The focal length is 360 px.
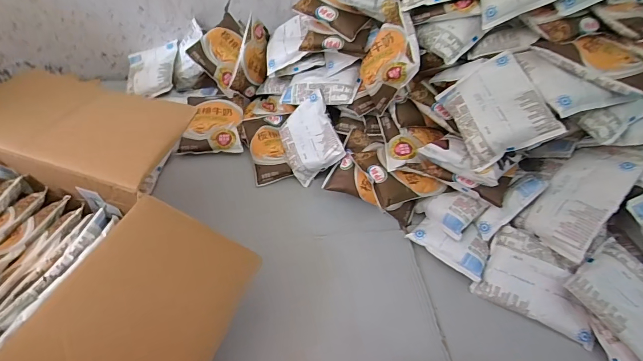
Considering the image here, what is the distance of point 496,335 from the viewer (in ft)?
1.300

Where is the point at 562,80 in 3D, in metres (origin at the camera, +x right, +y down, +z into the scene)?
(0.255, -0.106, 0.381)

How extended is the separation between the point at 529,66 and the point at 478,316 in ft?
0.949

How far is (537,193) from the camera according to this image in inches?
16.37

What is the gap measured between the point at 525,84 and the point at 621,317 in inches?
10.06

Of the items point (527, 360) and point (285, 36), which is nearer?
point (527, 360)

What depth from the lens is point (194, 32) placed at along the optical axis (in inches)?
25.90

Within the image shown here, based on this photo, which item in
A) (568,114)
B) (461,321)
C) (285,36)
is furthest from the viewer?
(285,36)

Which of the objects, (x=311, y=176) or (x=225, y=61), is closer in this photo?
(x=311, y=176)

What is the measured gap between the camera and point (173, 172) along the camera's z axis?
541 millimetres

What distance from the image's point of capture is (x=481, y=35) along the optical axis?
0.459 meters

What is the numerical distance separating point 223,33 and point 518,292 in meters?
0.569

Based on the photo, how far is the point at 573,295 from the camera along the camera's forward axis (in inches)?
14.52

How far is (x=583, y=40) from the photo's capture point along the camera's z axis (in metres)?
0.394

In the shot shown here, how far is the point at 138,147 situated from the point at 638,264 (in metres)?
0.543

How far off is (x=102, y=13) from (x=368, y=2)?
1.522 feet

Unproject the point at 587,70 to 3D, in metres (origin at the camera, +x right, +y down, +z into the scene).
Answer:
(0.279, -0.115, 0.378)

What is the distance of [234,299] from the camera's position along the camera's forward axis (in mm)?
324

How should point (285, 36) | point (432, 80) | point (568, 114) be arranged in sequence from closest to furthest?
point (568, 114), point (432, 80), point (285, 36)

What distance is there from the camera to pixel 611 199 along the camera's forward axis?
1.272ft

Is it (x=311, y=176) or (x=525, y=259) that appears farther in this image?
(x=311, y=176)

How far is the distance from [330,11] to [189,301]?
40.3 centimetres

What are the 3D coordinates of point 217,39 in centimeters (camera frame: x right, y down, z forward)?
(-17.1, -23.1, 59.8)
